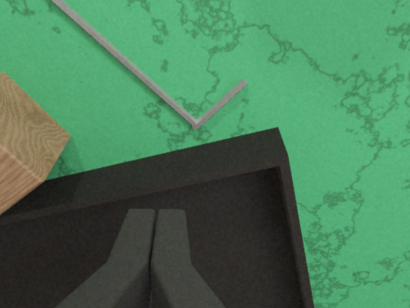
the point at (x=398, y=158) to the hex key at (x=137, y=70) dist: 119mm
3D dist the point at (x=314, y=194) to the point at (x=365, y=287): 73mm
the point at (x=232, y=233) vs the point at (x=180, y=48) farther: The point at (x=232, y=233)
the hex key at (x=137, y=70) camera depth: 155mm
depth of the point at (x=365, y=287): 221mm
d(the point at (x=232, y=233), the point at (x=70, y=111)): 95mm
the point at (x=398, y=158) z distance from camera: 179mm
